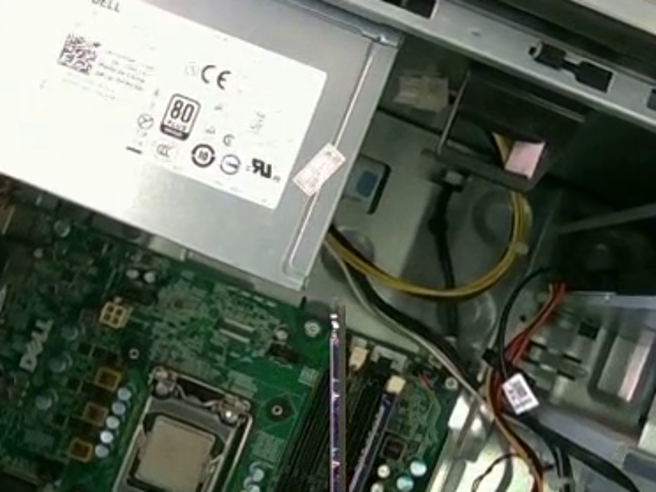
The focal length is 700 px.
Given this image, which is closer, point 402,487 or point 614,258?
point 614,258

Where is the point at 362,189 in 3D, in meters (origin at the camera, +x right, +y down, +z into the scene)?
(0.017, -0.028, 0.355)

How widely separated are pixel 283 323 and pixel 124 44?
0.566ft

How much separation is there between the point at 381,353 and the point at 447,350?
0.102 ft

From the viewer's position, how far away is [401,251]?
0.353 metres

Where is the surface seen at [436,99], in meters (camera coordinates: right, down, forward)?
(0.041, -0.056, 0.272)

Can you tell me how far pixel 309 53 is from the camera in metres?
0.203

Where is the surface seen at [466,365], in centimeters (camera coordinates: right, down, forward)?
(6.8, 5.9, 34.5)

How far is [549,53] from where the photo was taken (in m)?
0.196

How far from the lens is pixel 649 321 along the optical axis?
264 millimetres

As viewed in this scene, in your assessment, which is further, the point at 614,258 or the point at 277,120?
the point at 614,258

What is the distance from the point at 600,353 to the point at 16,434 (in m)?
0.290

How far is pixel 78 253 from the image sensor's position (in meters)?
0.337

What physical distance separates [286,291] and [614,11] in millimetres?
203

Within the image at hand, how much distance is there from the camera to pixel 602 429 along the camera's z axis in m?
0.235

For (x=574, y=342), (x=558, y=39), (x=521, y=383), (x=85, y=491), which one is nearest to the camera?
(x=558, y=39)

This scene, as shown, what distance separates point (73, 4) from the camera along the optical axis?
0.201 m

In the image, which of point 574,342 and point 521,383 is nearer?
point 521,383

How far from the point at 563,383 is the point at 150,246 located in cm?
21.5

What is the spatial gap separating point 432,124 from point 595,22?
15.3 cm

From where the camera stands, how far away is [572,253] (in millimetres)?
332

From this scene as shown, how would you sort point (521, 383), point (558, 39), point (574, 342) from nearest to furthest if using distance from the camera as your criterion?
point (558, 39) → point (521, 383) → point (574, 342)

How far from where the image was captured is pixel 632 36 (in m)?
0.192
